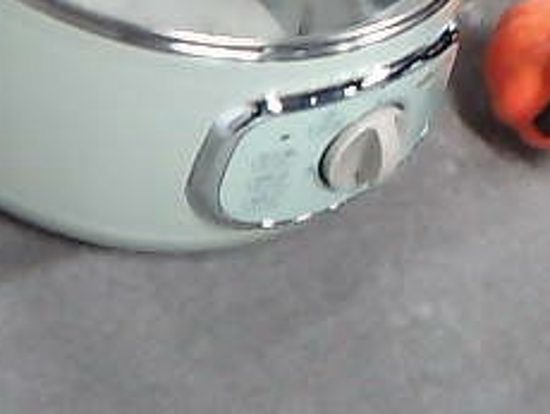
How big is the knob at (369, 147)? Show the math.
True size ~ 3.8 cm
Edges: (330, 187), (401, 116)
Size in the image = sqrt((401 - 330)**2 + (187 - 116)**2) = 100 px
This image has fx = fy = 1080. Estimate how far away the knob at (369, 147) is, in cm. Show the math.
Distance from the camera = focal length * true size / size in the image = 1080 * 3.8 / 100 = 41.0 cm
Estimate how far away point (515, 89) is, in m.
0.514
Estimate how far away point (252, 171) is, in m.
0.386
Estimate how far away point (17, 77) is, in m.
0.368
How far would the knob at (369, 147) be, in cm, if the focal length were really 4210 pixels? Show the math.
Distance from the camera = focal length * true size / size in the image = 4210 * 3.8 / 100 = 160.0 cm
